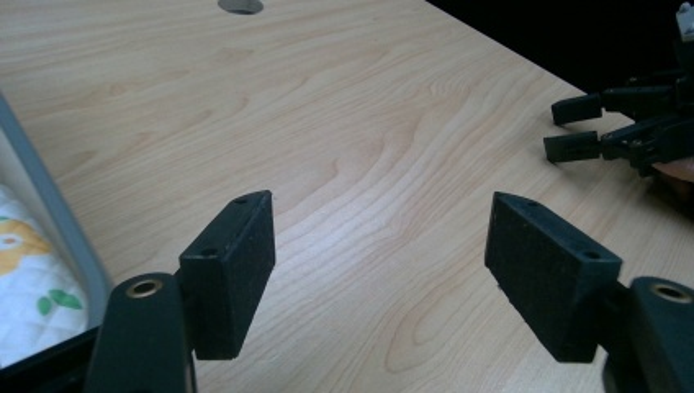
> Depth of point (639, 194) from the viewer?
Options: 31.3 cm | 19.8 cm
31.3 cm
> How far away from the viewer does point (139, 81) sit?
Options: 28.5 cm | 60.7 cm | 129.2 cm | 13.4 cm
28.5 cm
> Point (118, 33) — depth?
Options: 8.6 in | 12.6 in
12.6 in
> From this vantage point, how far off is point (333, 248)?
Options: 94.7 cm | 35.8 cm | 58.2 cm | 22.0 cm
22.0 cm
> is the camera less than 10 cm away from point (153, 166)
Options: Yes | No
No
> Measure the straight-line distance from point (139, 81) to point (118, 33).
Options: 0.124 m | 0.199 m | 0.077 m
0.077 m
